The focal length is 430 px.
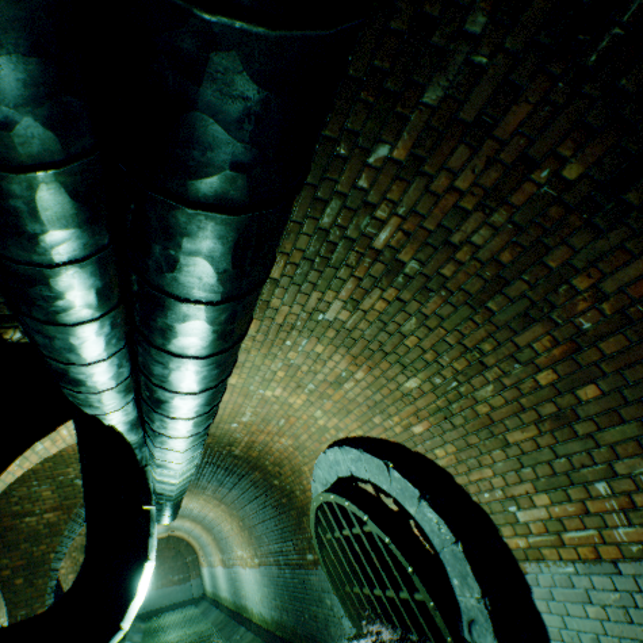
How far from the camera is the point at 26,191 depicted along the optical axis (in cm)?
141

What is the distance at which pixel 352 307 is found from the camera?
11.5 ft

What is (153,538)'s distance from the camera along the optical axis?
380cm

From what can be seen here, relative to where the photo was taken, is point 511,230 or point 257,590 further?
point 257,590

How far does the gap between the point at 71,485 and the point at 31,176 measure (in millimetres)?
6822

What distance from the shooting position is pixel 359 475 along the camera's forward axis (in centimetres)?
481

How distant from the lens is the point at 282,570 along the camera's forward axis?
944 cm

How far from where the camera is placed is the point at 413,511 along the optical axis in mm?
4072

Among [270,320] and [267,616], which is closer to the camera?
[270,320]

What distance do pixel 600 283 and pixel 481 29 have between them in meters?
1.37

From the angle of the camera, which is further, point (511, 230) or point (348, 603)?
point (348, 603)

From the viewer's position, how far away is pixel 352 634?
5631mm

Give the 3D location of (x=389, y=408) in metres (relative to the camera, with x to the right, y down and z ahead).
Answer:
(0.65, 0.86, 4.23)

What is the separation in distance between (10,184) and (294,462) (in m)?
5.94

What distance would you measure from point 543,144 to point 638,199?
484 mm

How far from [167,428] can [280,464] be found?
436 centimetres

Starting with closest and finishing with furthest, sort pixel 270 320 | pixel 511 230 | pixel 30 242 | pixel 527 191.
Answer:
pixel 30 242, pixel 527 191, pixel 511 230, pixel 270 320

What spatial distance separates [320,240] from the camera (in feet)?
9.80

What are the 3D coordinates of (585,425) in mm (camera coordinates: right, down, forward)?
(1621, 657, 2788)

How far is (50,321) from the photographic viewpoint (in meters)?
2.10

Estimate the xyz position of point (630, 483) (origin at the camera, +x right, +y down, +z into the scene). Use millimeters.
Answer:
(1788, 958, 2620)

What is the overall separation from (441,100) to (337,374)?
8.86 feet

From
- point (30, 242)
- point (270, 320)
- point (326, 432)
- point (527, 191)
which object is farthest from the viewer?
point (326, 432)
